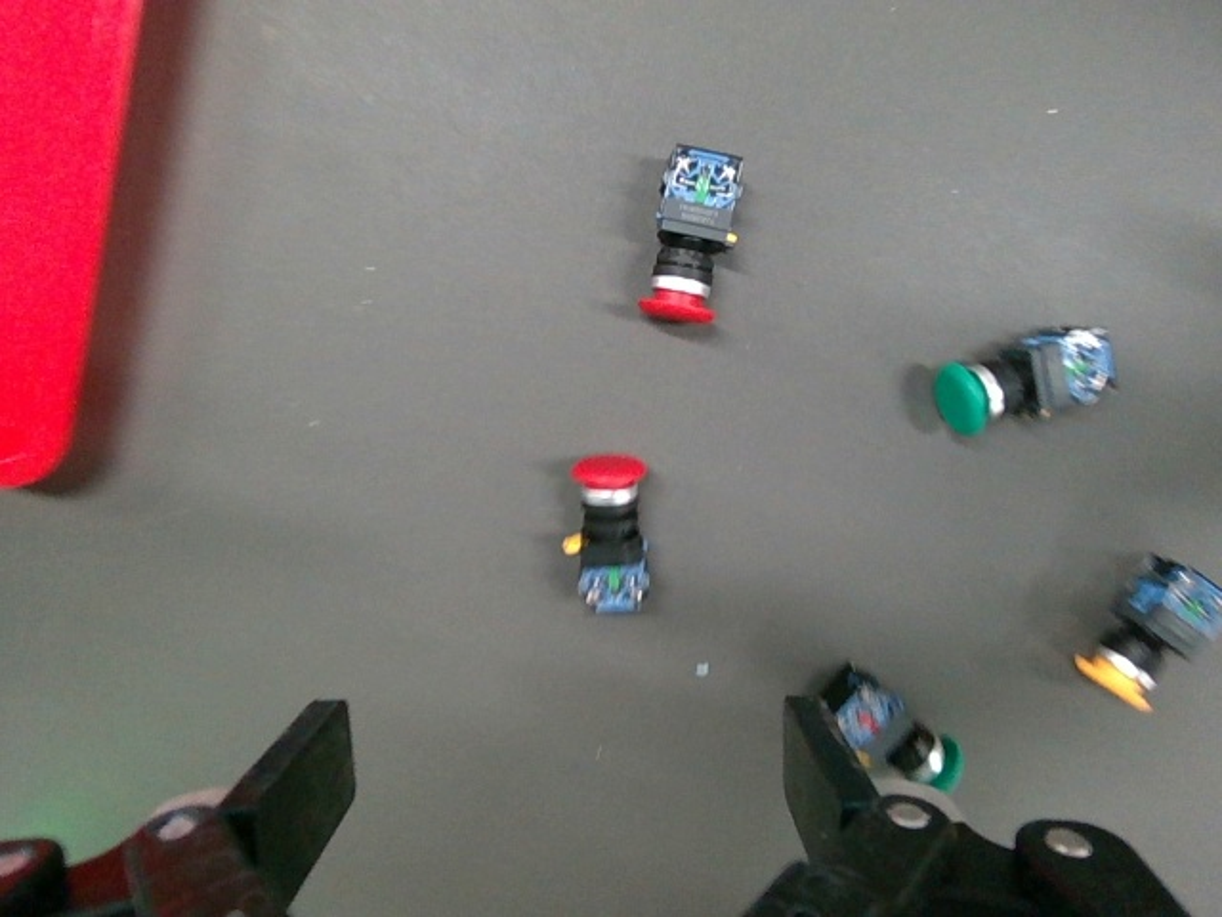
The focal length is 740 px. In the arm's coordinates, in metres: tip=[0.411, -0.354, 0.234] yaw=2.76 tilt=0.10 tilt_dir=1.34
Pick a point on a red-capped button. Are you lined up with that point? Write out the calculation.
Red-capped button: at (600, 472)
Where the gripper would land: (590, 512)
Error right in the image: about 0.005 m
Error up in the image: about 0.019 m
Image right, in the arm's axes = (cos(yaw), sin(yaw)) = (cos(2.76), sin(2.76)) = (-0.928, 0.372)
Image up, in the arm's axes = (-sin(yaw), cos(yaw)) = (-0.372, -0.928)
Move = error right * image right + error up * image up = 0.005 * (-0.928, 0.372) + 0.019 * (-0.372, -0.928) = (-0.012, -0.016) m
Target = tip + move = (0.411, -0.354) + (-0.012, -0.016) = (0.399, -0.370) m
Length of the move = sqrt((-0.012)^2 + (-0.016)^2) = 0.02000 m
Lined up (within 0.02 m)? 0.02000 >= 0.02, so no
